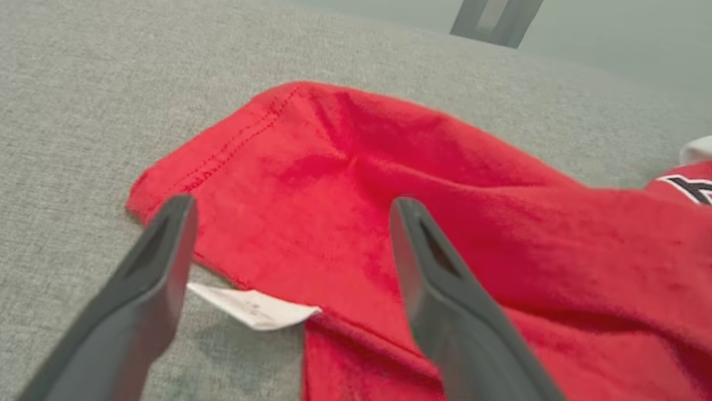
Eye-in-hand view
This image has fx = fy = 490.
Tell me: the small white tag @ [254, 306] or pixel [157, 102], which is nearer the camera? Format: JSON
Answer: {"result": "small white tag @ [254, 306]"}
Tell which is farther away: pixel [498, 64] or pixel [200, 133]. Format: JSON
Answer: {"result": "pixel [498, 64]"}
How far from the small white tag @ [254, 306] is pixel [78, 119]? (in cm) Format: JSON
Answer: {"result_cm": 12.3}
How far into the scene is pixel [78, 119], counting from the camera? (in cm) Format: JSON
Answer: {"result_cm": 19.3}
Tell me the distance between the camera and pixel [448, 109]. (in cm) Format: JSON
Answer: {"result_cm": 27.1}
